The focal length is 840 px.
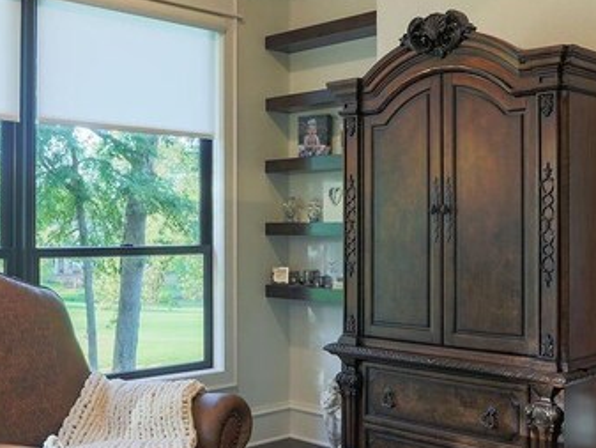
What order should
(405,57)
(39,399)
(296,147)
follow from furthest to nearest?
(296,147), (405,57), (39,399)

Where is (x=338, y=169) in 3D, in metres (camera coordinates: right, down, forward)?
(0.22, -0.30, 4.53)

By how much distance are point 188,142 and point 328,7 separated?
1114 mm

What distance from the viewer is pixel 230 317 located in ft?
15.2

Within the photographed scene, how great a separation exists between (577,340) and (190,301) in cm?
220

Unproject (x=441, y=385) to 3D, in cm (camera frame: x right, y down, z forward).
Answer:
(57, 64, 336)

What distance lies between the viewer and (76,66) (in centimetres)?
402

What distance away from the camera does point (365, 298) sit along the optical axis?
364 centimetres

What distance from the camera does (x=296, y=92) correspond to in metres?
4.89

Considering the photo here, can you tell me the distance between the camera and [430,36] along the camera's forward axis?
11.0ft

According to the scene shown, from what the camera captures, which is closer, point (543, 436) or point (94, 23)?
point (543, 436)

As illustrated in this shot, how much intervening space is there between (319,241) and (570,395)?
1.96 metres

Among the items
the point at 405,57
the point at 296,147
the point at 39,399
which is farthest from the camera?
the point at 296,147

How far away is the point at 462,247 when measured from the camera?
3299 millimetres

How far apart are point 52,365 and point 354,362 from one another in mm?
1308

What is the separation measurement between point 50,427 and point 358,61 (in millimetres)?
2601

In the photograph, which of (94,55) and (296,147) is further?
(296,147)

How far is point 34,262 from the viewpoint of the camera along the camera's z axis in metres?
3.91

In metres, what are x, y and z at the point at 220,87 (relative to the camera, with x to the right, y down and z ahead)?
(-0.43, -0.76, 4.62)

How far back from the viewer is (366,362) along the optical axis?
11.9 ft

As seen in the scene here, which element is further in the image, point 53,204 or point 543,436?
point 53,204

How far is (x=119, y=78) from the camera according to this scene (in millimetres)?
4181

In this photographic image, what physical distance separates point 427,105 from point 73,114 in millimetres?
1715
